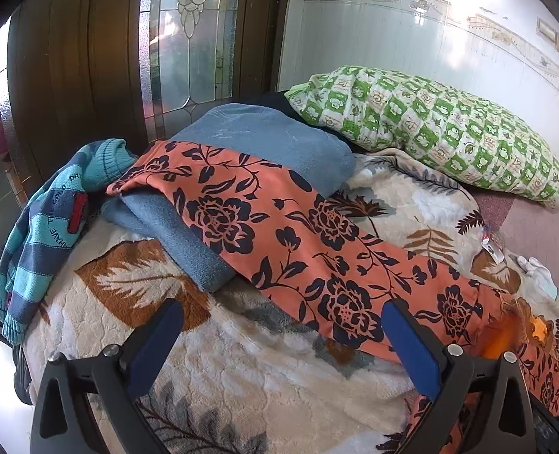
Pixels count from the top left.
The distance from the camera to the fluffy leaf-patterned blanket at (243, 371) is sixteen centimetres.
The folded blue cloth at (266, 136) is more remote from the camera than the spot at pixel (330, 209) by five centimetres.
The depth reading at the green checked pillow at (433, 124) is thirty-two centimetres.
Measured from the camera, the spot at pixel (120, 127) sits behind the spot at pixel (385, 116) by nineteen centimetres.
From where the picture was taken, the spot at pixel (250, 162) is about twenty-seven centimetres away.
